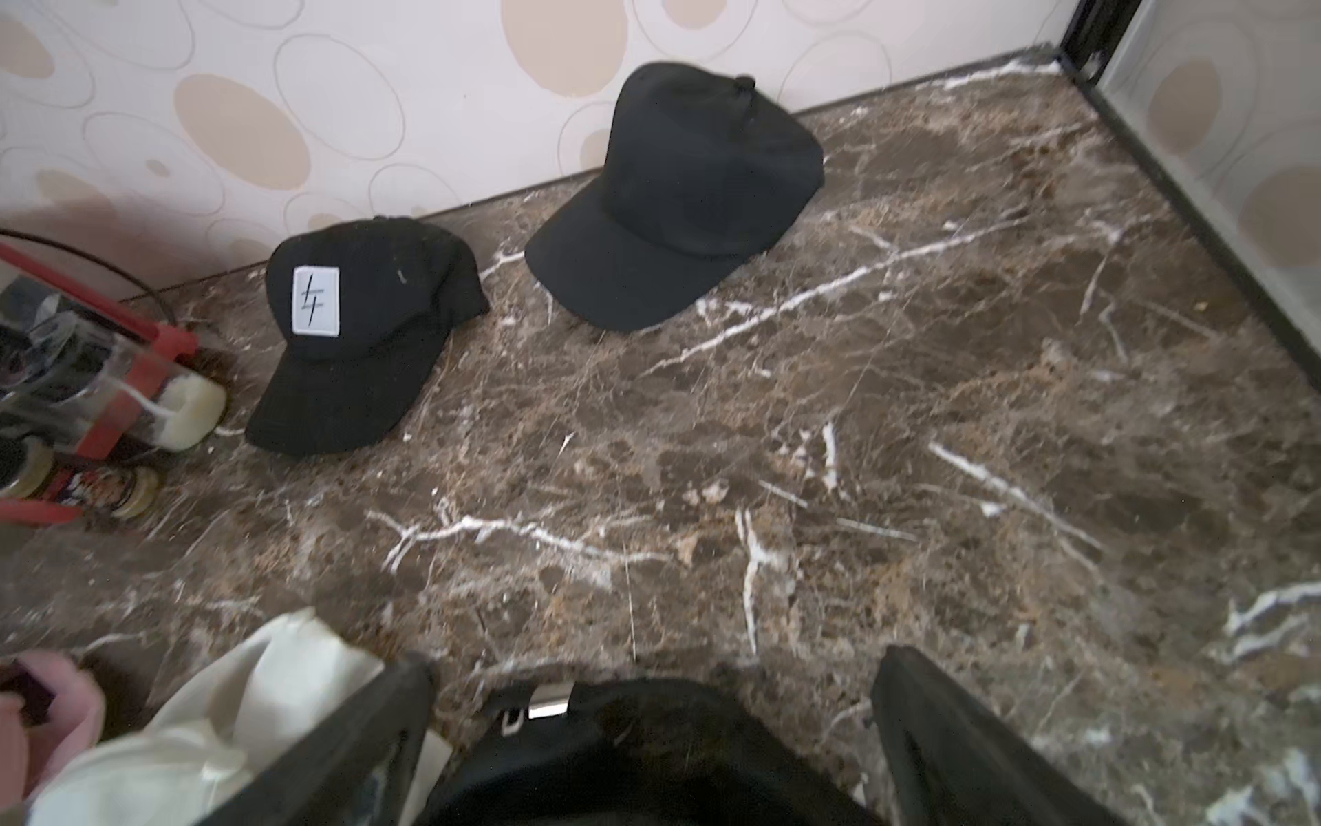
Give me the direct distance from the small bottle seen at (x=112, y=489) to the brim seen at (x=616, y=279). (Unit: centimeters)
43.6cm
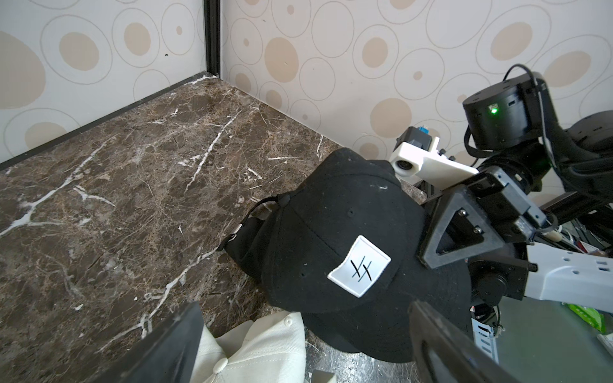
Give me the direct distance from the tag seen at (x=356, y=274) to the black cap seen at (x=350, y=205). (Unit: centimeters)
6.3cm
